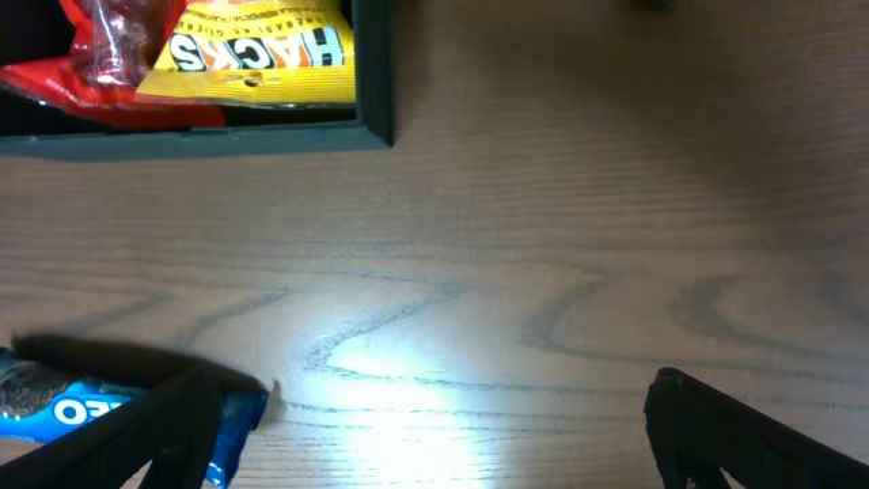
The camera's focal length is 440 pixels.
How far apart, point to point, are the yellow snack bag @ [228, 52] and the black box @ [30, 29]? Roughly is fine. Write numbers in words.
twelve centimetres
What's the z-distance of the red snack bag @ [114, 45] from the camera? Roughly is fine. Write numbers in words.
twenty-two centimetres
